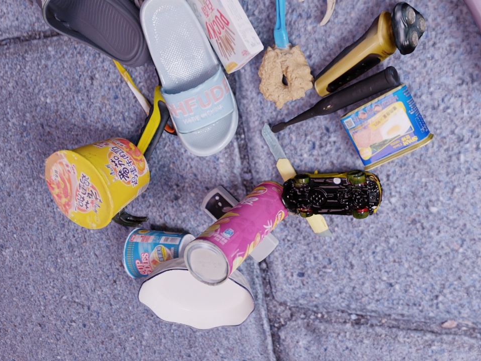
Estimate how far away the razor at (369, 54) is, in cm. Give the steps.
Edges: (314, 83), (425, 21)
Actual size across the view ≈ 16.7 cm
Size in pixels = √((425 - 314)² + (83 - 21)²) = 127 px
Focal length ≈ 460 px
Depth = focal length × actual size / size in pixels = 460 × 16.7 / 127 = 60.5 cm
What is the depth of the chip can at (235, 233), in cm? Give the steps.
Edges: (188, 270), (282, 190)
Actual size across the view ≈ 18.3 cm
Size in pixels = √((282 - 188)² + (270 - 190)²) = 123 px
Depth = focal length × actual size / size in pixels = 460 × 18.3 / 123 = 68.4 cm
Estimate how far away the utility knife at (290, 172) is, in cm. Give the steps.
Edges: (262, 128), (325, 236)
Actual size across the view ≈ 20.0 cm
Size in pixels = √((325 - 262)² + (236 - 128)²) = 125 px
Depth = focal length × actual size / size in pixels = 460 × 20.0 / 125 = 73.6 cm
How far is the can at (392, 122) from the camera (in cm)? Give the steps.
Edges: (353, 144), (419, 111)
Actual size across the view ≈ 10.1 cm
Size in pixels = √((419 - 353)² + (144 - 111)²) = 74 px
Depth = focal length × actual size / size in pixels = 460 × 10.1 / 74 = 62.8 cm
